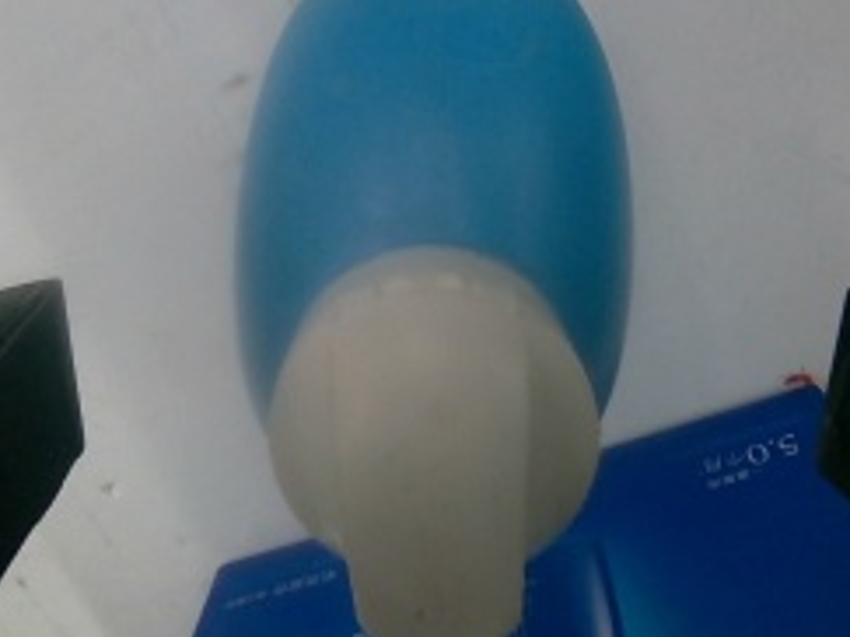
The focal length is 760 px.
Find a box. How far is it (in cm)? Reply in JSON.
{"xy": [711, 530], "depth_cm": 23.2}
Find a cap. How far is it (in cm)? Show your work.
Location: (431, 477)
Edge pixels: (343, 277), (524, 581)
Size in pixels = √((524 - 343)² + (581 - 277)²) = 354 px
Actual size ≈ 3.4 cm
Distance = focal length × actual size / size in pixels = 760 × 3.4 / 354 = 7.3 cm
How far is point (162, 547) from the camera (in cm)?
31.9
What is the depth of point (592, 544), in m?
0.246
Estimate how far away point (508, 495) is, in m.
0.067
